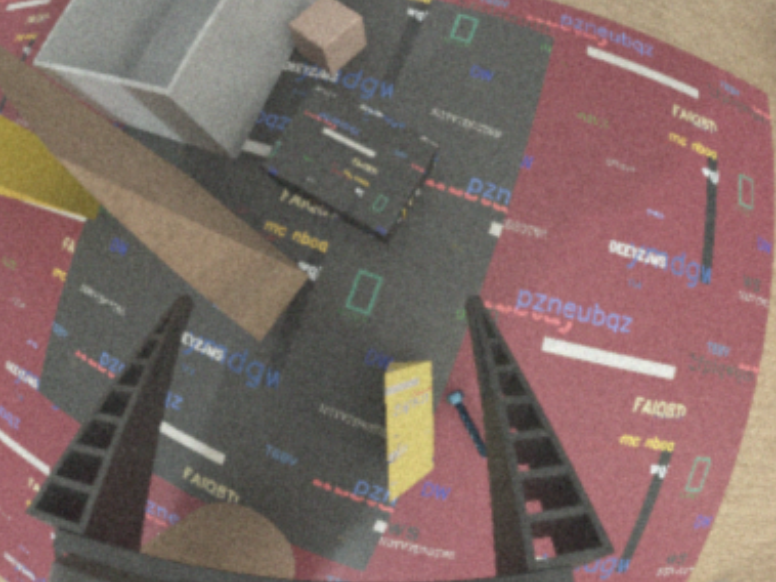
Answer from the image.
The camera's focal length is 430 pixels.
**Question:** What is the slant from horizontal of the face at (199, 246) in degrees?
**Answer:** 90

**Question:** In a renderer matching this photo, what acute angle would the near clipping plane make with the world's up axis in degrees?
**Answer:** 86

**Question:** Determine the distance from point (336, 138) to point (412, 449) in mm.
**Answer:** 167

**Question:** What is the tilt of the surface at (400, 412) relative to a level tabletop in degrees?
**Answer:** 65

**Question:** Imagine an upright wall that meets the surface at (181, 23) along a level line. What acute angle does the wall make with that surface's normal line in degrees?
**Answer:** 0

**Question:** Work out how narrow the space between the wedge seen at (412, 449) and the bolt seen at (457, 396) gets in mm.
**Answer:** 8

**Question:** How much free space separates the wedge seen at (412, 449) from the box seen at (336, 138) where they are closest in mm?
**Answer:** 66

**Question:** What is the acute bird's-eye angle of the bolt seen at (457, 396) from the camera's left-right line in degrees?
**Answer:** 62

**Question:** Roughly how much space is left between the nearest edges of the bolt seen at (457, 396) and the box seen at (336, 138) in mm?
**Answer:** 90

